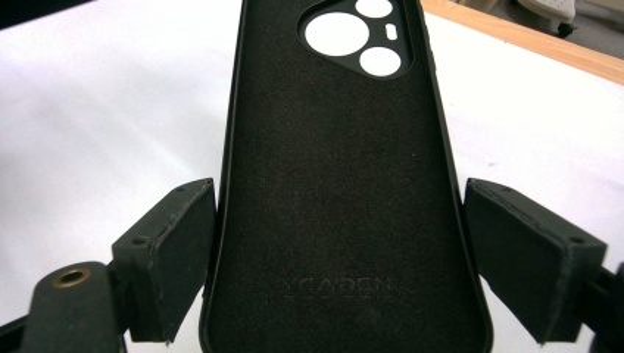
How far into the scene is point [604, 50], counting from the camera? Use centimeters. Just the number.
142.1

Of the two, point [262, 93] and point [181, 144], which one is farther back?
point [181, 144]

please estimate depth for point [349, 278]
Use centimeters. Just the number.
8.3

So how far away from us is point [423, 41] in this picture? Use centimeters. Just the number.
12.0

If I'm looking through this camera, how far away is point [446, 146]? Use centimeters. Just the number.
9.7

